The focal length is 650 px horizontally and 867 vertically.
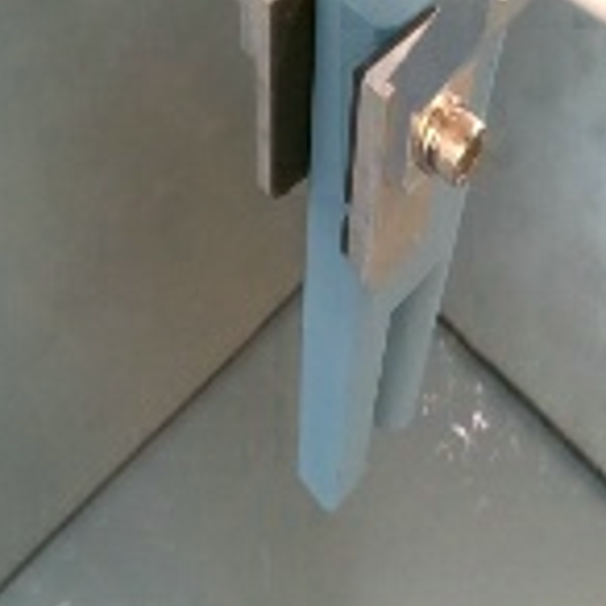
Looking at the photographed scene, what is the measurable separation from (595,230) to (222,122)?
0.782 ft

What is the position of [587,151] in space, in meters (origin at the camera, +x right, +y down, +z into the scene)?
(0.178, -0.071, 0.409)

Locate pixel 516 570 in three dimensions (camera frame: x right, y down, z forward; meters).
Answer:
(0.126, 0.118, 0.379)

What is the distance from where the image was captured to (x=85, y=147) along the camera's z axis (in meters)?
0.365

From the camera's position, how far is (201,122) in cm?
40.4

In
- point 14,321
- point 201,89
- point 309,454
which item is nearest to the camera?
point 309,454

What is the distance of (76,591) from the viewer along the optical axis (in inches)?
14.09

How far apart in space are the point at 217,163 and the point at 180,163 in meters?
0.025

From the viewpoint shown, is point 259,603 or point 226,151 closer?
point 259,603

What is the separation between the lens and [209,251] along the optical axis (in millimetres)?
412

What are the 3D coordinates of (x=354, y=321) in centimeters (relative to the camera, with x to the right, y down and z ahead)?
(1.4, 0.4, 17.5)

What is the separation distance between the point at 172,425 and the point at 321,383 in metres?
0.228

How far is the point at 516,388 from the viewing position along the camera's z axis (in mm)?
426

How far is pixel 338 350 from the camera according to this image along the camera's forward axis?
186mm

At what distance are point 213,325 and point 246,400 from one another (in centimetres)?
4.2

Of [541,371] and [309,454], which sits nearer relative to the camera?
[309,454]

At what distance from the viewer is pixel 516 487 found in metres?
0.403

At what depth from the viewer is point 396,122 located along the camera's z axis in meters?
0.120

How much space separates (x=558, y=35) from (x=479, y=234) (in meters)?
0.106

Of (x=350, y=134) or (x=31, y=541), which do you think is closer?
(x=350, y=134)

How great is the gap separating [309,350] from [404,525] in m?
0.218

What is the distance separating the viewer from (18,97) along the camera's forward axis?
344 mm

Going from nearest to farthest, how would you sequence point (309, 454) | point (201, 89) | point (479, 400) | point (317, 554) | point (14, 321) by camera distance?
point (309, 454), point (14, 321), point (317, 554), point (201, 89), point (479, 400)
